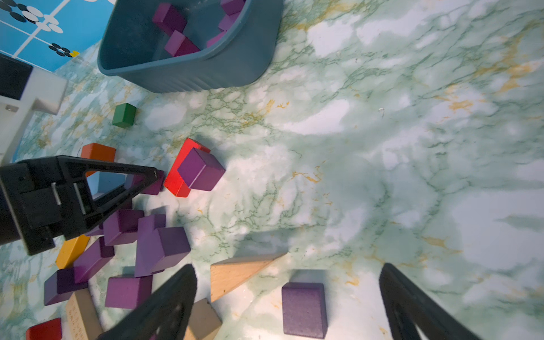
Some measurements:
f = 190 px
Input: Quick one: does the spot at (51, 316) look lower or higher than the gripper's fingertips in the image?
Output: The spot at (51, 316) is lower in the image.
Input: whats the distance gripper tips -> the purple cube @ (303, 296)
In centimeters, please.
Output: The distance separating the purple cube @ (303, 296) from the fingertips is 6.1 centimeters.
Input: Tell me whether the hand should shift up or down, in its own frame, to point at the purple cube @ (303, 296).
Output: In gripper coordinates, the vertical direction toward the purple cube @ (303, 296) is down.
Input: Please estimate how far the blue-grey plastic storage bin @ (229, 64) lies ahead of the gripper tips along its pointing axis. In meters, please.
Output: To be level with the blue-grey plastic storage bin @ (229, 64), the gripper must still advance 0.141 meters.
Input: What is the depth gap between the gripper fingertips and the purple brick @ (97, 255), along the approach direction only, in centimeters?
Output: Along the gripper's pointing direction, the purple brick @ (97, 255) lies ahead of the fingertips by 10.4 centimeters.
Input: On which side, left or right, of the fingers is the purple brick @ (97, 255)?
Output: Relative to the gripper, the purple brick @ (97, 255) is on the left.
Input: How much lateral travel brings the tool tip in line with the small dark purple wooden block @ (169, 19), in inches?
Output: Measured left/right from the fingertips, the small dark purple wooden block @ (169, 19) sits 6.7 inches to the left.
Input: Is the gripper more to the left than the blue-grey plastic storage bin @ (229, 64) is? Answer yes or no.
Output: No
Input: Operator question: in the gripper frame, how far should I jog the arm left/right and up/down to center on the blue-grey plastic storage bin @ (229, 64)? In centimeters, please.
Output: The alignment correction needed for the blue-grey plastic storage bin @ (229, 64) in the gripper frame is 5.2 centimeters to the left and 8.8 centimeters up.
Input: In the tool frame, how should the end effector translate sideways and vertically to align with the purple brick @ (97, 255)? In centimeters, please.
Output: In the tool frame, pointing the fingers straight at the purple brick @ (97, 255) calls for a shift of 23.8 centimeters to the left and 11.5 centimeters down.
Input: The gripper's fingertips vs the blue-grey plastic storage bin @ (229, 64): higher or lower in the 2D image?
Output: In the 2D image, the gripper's fingertips appear lower than the blue-grey plastic storage bin @ (229, 64).
